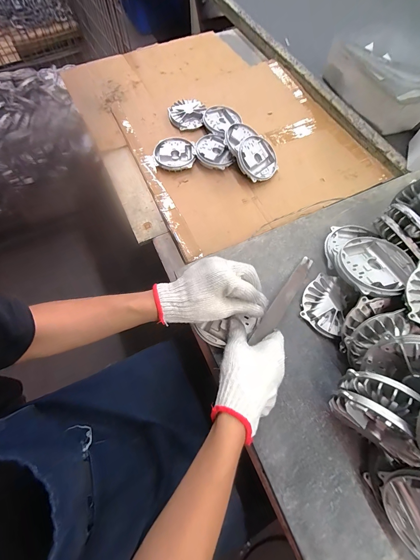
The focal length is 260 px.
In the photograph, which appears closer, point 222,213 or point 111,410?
point 111,410

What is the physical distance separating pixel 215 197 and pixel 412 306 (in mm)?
455

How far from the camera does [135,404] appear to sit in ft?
1.577

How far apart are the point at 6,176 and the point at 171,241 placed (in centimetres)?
108.1

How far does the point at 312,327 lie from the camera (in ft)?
1.398

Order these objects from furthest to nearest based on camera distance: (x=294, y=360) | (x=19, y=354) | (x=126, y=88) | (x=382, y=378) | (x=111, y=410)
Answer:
1. (x=126, y=88)
2. (x=111, y=410)
3. (x=294, y=360)
4. (x=19, y=354)
5. (x=382, y=378)

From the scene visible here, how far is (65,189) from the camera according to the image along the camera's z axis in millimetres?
1288

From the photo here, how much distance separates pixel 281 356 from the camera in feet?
1.136

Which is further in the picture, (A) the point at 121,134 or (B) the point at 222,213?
(A) the point at 121,134

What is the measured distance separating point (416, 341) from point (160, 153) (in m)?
0.660

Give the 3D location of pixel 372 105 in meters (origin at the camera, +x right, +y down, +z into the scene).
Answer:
(0.442, -0.473, 0.696)

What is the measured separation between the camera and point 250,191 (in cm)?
63.8

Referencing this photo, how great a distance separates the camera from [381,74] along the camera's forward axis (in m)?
0.647

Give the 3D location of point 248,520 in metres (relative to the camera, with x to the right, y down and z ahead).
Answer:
(0.070, 0.440, 0.469)

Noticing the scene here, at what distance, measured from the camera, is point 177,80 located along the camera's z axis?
33.36 inches

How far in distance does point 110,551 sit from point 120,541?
16 mm

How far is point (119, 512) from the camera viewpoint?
1.222ft

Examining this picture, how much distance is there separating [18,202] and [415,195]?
5.065 ft

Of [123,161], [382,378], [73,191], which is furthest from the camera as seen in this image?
[73,191]

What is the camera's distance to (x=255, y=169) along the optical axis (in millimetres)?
631

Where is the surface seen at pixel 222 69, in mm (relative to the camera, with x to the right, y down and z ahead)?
(42, -695, 848)

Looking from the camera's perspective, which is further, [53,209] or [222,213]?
[53,209]

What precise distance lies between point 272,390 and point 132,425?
0.281 m
